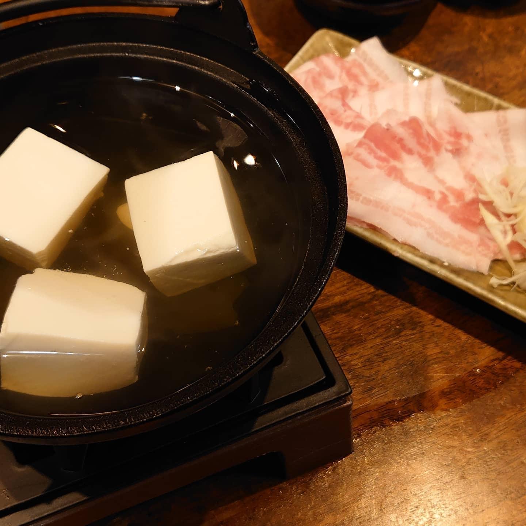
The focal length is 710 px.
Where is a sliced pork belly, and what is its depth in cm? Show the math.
Pixel: (412, 216)
Edge pixels: (345, 168), (489, 263)
Size in the image = √((489 − 345)² + (263 − 168)²) = 173 px
True size ≈ 9.9 cm
Distance = focal length × true size ÷ size in the image = 710 × 9.9 ÷ 173 = 40.6 cm
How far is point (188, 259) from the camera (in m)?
0.322
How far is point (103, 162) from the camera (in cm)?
35.9
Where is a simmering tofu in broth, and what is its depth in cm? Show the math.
Pixel: (189, 224)
Edge pixels: (170, 165), (206, 284)
Size in the image = √((206 − 170)² + (284 − 165)²) = 124 px
True size ≈ 5.8 cm
Distance = focal length × true size ÷ size in the image = 710 × 5.8 ÷ 124 = 33.2 cm
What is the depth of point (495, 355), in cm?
38.9
